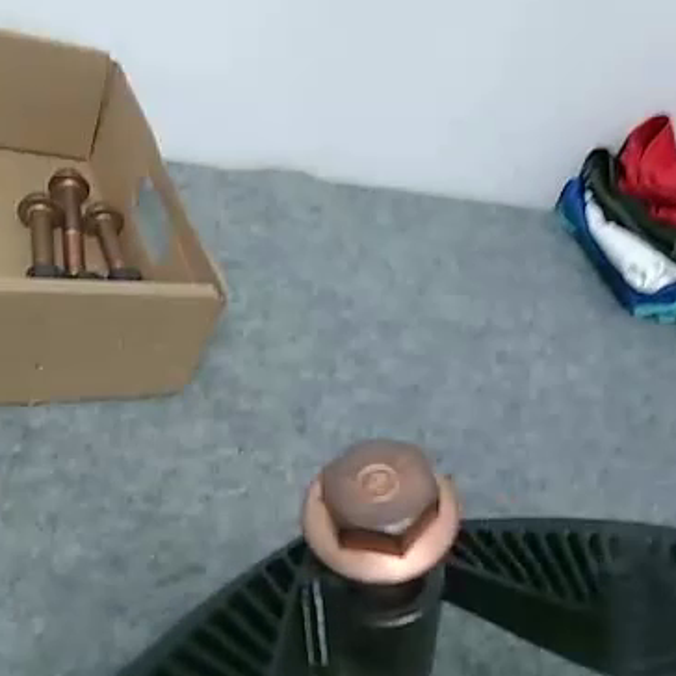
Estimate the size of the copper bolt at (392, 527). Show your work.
Real size ≈ 2.0 cm
Edge pixels: (330, 465), (432, 567)
Size in pixels = √((432 − 330)² + (567 − 465)²) = 144 px
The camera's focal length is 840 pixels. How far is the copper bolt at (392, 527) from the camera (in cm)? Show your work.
Distance = focal length × real size ÷ size in pixels = 840 × 2.0 ÷ 144 = 11.7 cm
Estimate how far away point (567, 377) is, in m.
0.564
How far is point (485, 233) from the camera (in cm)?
65.1
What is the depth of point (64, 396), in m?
0.361
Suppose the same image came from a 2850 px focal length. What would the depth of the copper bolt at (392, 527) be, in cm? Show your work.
Distance = focal length × real size ÷ size in pixels = 2850 × 2.0 ÷ 144 = 39.6 cm
